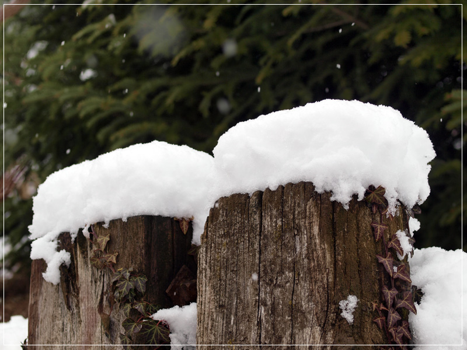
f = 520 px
> How much is the width of the ivy leaf at 154,333? Answer in a sentence.
It's about 4.1 centimeters across.
> What's the actual width across the snow-covered wood at 289,269? Tell me briefly.
About 24.0 centimeters.
> the snow cap on post at 328,152 or the ivy leaf at 154,333 nearer to camera
Answer in a sentence.
The nearer one is the snow cap on post.
> how long the snow cap on post at 328,152 in real life
Tell me briefly.
Roughly 25.2 centimeters.
> How much is the distance from the snow-covered wood at 289,269 to the snow cap on post at 328,152? Tell me briefly.
13.9 centimeters
> What's the distance from my viewpoint to the snow-covered wood at 289,269? Tell me briefly.
Close to 58.9 centimeters.
